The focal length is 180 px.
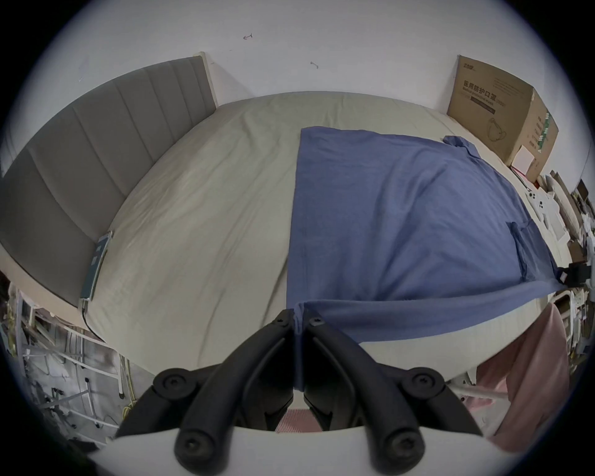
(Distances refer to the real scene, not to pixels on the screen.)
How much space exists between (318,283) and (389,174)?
0.231 m

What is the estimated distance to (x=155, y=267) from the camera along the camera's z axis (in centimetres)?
19.7

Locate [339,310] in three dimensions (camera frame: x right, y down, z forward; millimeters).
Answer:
(35, 61, 139)

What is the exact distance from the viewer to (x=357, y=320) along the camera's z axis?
13.9 cm

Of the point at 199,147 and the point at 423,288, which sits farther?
the point at 199,147

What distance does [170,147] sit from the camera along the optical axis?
0.472 meters

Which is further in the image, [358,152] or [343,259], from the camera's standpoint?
[358,152]

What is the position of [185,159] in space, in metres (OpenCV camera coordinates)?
(-0.298, -0.210, 0.376)

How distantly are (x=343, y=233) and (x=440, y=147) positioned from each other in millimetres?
442

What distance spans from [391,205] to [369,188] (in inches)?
1.73

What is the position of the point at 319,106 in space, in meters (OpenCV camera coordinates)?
(0.081, -0.487, 0.528)

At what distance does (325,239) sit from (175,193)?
0.301m

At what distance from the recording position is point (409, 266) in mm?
175

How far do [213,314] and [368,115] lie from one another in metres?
0.658

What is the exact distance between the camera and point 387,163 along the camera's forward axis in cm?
28.9

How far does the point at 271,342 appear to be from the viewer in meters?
0.073

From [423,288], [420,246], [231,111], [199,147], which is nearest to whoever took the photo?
[423,288]

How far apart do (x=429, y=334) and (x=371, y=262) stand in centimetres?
10.5

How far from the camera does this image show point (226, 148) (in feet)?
1.206

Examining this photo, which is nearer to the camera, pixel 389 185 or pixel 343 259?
pixel 343 259

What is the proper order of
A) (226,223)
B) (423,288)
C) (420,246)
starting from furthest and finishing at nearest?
1. (226,223)
2. (420,246)
3. (423,288)

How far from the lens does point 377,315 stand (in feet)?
0.452

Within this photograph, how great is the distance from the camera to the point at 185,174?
32.8 centimetres
